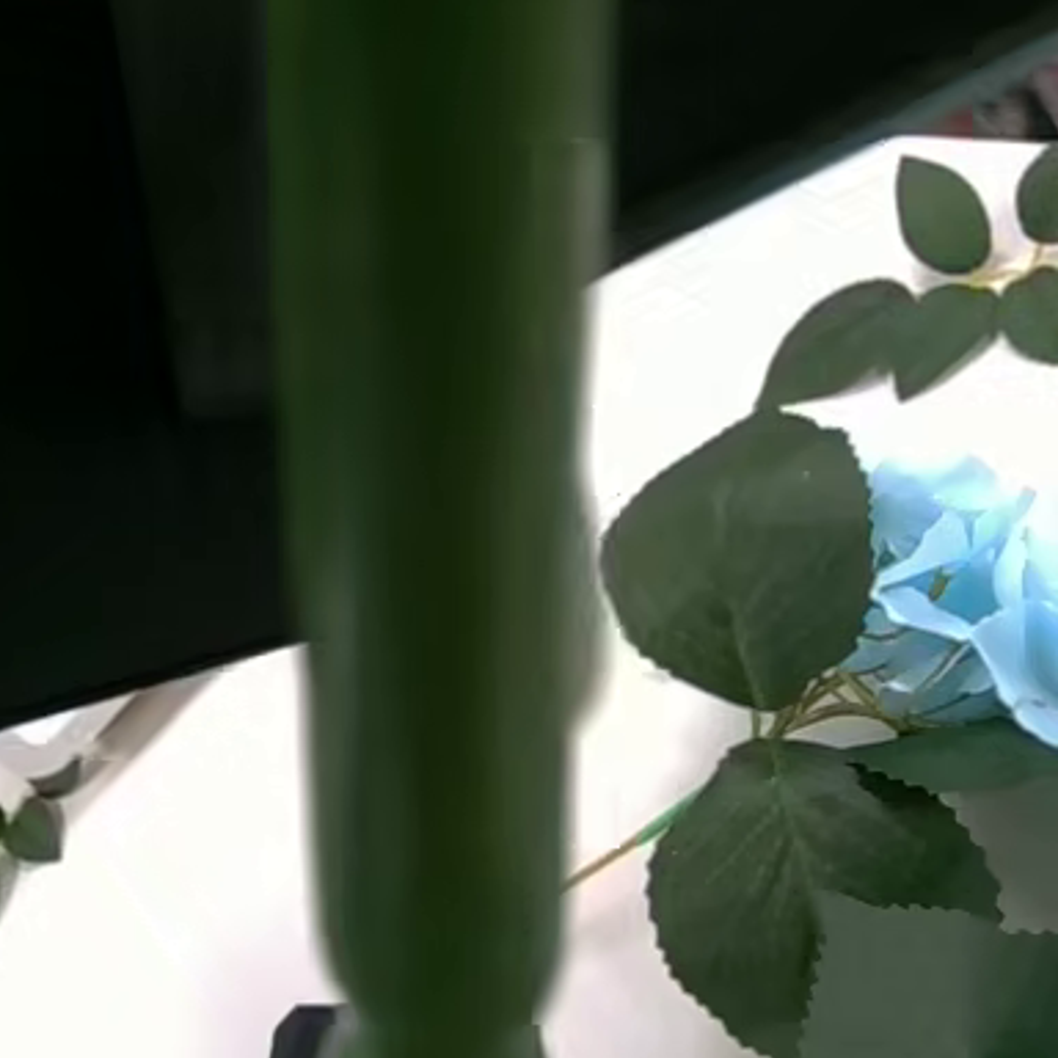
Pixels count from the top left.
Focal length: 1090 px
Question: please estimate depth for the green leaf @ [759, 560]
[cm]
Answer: 31.8 centimetres

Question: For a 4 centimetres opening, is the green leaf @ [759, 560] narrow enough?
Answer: no

